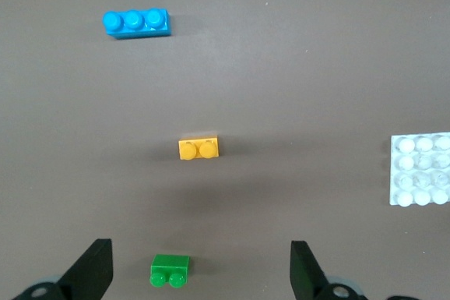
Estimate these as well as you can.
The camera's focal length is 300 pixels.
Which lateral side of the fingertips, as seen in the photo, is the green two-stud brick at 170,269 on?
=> Left
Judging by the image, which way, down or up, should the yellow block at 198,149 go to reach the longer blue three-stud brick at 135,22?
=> Up
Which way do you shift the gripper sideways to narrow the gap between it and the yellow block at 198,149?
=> Left
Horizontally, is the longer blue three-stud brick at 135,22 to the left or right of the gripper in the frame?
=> Left
